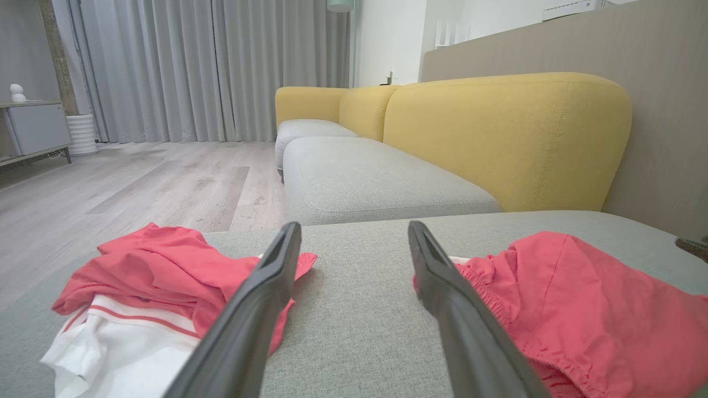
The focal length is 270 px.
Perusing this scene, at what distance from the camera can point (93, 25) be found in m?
2.640

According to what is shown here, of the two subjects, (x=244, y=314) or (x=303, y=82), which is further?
(x=303, y=82)

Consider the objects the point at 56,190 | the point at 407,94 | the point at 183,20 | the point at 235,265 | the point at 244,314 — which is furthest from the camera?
the point at 183,20

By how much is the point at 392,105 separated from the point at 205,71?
268.5cm

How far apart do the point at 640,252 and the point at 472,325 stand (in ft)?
1.740

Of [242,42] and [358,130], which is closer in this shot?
[358,130]

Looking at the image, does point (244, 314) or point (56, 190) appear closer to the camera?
point (244, 314)

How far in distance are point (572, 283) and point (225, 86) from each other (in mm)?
3784

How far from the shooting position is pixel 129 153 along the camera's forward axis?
2583mm

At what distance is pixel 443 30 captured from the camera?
5.692ft

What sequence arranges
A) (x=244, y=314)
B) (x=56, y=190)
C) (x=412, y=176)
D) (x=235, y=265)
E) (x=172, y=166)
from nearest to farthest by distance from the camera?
(x=244, y=314), (x=235, y=265), (x=412, y=176), (x=56, y=190), (x=172, y=166)

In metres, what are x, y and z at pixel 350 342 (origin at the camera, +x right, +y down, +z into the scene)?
(-0.003, 0.113, 0.229)

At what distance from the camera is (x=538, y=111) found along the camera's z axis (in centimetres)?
69.0

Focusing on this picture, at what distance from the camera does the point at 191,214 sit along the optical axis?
1350 mm

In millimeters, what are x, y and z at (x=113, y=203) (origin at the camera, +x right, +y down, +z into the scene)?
(-1326, -39, 1435)

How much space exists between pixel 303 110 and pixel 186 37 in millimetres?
1615

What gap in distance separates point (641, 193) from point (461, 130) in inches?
21.42

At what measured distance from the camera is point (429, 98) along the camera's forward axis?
118.9 centimetres

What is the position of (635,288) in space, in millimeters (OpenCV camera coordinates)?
(280, 78, 255)

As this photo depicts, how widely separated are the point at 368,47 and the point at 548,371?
3.121 meters

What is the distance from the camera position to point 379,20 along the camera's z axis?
96.02 inches

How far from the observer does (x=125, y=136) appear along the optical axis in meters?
3.100

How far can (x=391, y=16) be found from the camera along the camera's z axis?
2159 mm
